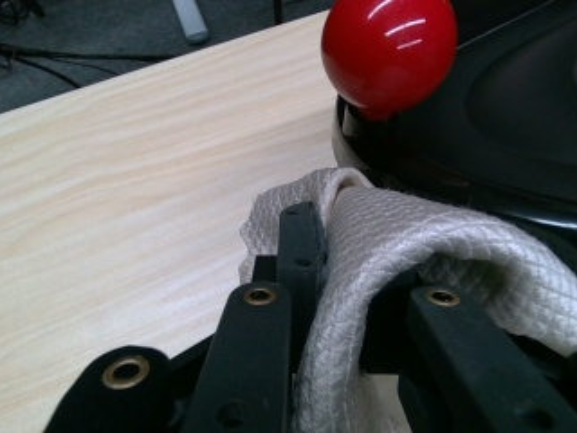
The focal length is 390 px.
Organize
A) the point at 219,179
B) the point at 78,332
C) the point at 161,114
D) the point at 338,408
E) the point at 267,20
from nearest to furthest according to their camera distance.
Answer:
1. the point at 338,408
2. the point at 78,332
3. the point at 219,179
4. the point at 161,114
5. the point at 267,20

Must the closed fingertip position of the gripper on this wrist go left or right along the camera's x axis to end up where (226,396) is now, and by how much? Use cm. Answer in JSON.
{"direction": "left", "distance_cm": 1.9}

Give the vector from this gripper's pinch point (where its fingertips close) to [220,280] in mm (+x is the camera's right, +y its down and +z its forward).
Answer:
(-48, 27, 102)

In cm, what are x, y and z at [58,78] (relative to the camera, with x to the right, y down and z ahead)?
(-69.7, -41.9, 118.7)

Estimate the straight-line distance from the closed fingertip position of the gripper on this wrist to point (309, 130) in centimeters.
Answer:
16.0

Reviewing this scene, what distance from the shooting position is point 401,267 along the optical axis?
7.5 cm

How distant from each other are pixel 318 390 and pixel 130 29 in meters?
1.46

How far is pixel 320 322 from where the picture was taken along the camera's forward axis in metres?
0.07

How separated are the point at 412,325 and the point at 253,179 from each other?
18.4 cm

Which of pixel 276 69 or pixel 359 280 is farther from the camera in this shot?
pixel 276 69

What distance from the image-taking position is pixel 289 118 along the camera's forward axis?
0.869 ft

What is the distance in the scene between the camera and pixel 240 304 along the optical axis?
70 mm

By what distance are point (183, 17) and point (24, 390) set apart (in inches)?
51.02

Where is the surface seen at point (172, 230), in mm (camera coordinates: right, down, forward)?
(-68, 8, 230)

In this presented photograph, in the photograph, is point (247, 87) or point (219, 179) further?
point (247, 87)

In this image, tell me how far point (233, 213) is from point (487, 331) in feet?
0.60

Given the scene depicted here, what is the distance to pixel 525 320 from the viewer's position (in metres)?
0.08

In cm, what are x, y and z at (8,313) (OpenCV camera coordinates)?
(-15.2, 5.2, 21.2)

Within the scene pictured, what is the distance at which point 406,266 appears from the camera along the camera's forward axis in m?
0.07

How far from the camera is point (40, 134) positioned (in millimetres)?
268

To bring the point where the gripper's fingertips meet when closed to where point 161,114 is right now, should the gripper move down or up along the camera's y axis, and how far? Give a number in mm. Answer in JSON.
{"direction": "up", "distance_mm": 78}

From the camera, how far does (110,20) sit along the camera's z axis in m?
1.30

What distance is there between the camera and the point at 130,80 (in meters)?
0.29

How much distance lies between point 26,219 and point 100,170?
51mm

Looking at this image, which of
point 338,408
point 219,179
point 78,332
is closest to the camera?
point 338,408

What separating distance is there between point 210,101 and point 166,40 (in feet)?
3.70

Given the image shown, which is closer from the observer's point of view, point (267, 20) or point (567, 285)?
point (567, 285)
